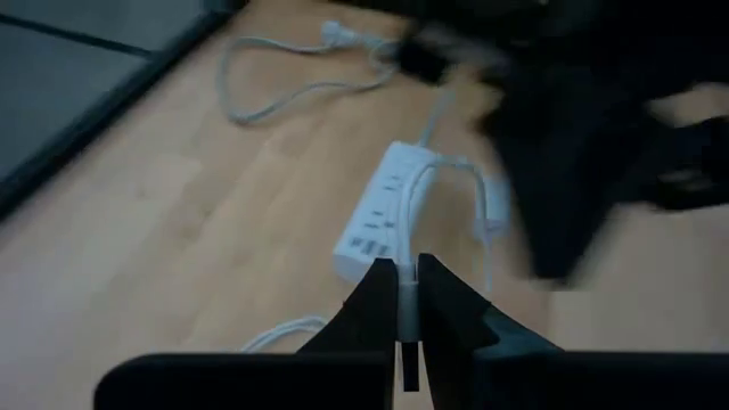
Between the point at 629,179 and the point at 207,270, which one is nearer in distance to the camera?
the point at 629,179

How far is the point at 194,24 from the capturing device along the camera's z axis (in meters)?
0.503

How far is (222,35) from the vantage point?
20.21 inches

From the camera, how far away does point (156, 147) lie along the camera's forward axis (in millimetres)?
392

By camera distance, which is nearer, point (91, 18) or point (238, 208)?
point (238, 208)

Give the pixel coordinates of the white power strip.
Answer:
(376, 222)

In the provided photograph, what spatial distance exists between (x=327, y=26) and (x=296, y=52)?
0.175 feet

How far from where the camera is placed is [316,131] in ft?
1.353

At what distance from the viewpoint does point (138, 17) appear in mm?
2119

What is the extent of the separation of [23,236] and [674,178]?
48.6 cm

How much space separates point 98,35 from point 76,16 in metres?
0.260

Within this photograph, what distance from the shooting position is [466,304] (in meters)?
0.074

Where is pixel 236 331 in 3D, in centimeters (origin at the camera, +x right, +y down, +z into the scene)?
(-10.2, 9.6, 28.7)

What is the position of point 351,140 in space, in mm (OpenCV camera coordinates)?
(-18, -75, 406)

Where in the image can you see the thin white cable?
(407, 325)

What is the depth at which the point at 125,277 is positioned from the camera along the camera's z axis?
1.010 ft

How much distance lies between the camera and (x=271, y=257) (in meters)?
0.324

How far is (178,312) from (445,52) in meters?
0.273

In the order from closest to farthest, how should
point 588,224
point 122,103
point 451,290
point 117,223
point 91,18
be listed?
point 451,290 < point 588,224 < point 117,223 < point 122,103 < point 91,18

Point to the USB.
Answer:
(424,183)
